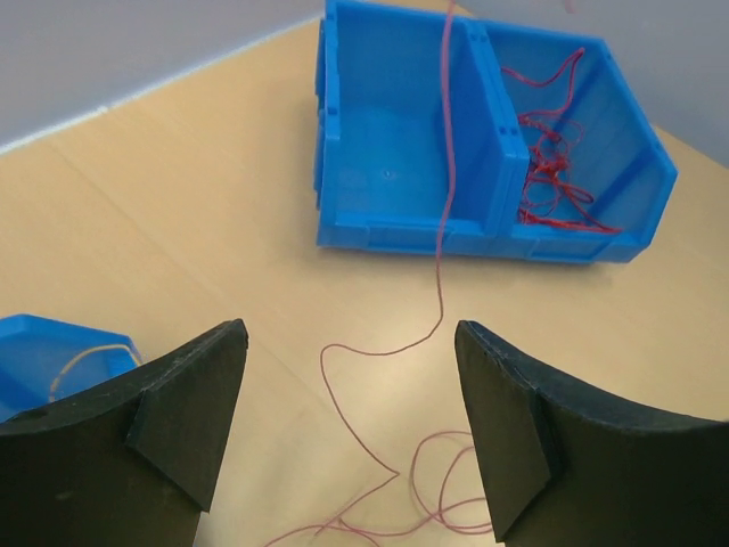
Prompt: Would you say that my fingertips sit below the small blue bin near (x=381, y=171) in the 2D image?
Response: Yes.

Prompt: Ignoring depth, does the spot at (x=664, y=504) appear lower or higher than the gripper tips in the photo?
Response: Lower.

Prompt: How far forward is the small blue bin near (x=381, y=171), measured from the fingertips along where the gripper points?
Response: Approx. 30.2 cm.

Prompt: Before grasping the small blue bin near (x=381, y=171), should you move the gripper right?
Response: Yes.

